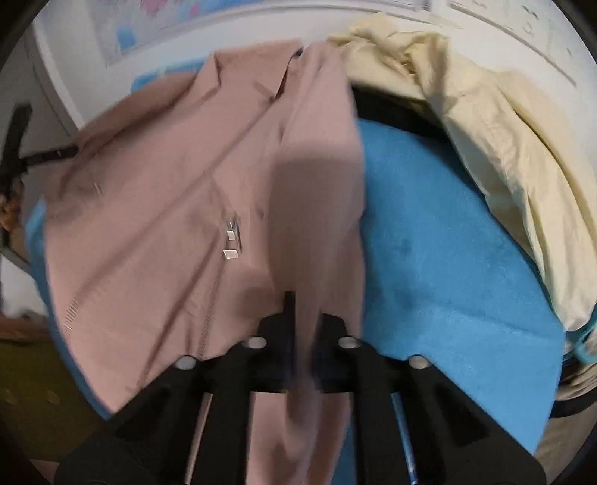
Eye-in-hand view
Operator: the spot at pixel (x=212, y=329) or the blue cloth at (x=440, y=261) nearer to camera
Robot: The spot at pixel (x=212, y=329)
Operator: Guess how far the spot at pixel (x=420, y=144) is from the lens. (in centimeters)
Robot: Approximately 25.8 centimeters
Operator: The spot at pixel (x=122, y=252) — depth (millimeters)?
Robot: Approximately 180 millimeters
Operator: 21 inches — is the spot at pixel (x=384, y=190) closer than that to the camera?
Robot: Yes
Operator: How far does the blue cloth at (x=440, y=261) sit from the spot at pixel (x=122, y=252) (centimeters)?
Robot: Approximately 30.8 centimeters
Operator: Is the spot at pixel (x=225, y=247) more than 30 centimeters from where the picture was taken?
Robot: No
